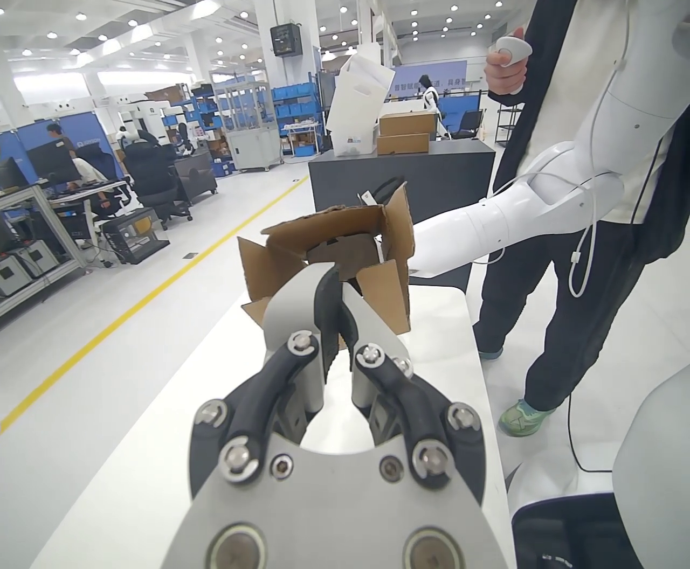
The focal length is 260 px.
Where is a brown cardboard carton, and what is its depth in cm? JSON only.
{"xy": [420, 121], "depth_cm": 97.5}
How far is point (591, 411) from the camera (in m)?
0.975
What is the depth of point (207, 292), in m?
1.958
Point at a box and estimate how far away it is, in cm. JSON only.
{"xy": [403, 143], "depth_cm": 102.6}
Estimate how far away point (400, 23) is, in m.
5.610
